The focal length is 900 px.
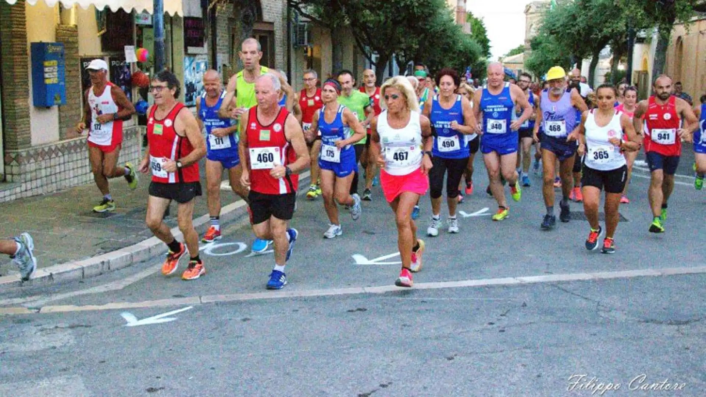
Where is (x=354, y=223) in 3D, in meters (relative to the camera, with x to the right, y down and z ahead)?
(0.02, 0.30, 10.91)

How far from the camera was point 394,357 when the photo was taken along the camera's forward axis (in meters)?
5.44

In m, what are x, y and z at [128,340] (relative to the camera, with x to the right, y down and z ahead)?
(-1.47, 0.93, 5.89)

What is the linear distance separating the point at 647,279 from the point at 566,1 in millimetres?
33702

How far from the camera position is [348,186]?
33.3 feet

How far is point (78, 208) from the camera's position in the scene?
11.0m

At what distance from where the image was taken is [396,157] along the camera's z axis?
301 inches

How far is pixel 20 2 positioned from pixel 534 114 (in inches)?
333

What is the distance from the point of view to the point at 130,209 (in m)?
11.1

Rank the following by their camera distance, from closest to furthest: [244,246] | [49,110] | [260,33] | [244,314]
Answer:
[244,314] → [244,246] → [49,110] → [260,33]

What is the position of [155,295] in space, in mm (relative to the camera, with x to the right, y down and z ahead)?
(-1605, 787, 7309)

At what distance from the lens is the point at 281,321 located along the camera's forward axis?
6328mm

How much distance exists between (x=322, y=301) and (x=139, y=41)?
1085cm

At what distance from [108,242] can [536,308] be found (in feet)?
14.9

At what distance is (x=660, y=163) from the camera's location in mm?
10812

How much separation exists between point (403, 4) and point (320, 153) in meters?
21.6

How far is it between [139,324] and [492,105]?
6.00 metres

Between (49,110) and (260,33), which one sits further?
(260,33)

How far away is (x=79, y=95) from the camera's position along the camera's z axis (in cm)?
1364

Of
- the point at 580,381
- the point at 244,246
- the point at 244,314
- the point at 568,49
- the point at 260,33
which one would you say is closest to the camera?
the point at 580,381

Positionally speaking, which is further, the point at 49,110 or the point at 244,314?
the point at 49,110

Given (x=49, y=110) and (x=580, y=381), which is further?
(x=49, y=110)

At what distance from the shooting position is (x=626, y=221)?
11078 millimetres
